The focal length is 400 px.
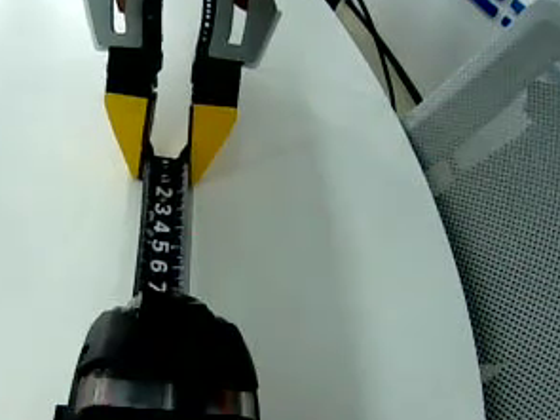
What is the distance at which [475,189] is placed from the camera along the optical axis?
0.288 meters

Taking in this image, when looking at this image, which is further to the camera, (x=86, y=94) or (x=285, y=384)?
(x=86, y=94)

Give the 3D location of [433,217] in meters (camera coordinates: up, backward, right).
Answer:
(-0.003, -0.273, 0.111)

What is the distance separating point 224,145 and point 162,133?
0.125 feet

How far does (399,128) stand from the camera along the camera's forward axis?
1.075 ft

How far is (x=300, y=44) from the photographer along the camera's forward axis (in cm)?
36.4

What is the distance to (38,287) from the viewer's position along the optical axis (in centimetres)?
14.7

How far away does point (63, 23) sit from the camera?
0.910 feet

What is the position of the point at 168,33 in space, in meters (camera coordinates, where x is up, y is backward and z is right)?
(0.151, -0.306, -0.085)

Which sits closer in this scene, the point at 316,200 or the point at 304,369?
the point at 304,369

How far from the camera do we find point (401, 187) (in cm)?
27.8

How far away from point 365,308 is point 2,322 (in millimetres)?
175

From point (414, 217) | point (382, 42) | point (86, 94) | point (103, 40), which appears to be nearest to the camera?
point (103, 40)

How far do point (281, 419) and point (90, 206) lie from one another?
13.5 cm

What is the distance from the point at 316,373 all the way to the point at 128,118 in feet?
0.477

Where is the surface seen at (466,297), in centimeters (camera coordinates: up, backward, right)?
(-5.8, -27.3, 14.3)

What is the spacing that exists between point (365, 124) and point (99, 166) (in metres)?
0.203

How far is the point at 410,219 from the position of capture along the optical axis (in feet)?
0.856

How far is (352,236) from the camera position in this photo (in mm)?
231

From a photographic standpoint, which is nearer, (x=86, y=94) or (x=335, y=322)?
(x=335, y=322)

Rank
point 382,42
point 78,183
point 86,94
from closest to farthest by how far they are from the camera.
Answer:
point 78,183, point 86,94, point 382,42

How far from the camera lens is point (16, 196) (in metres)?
0.169
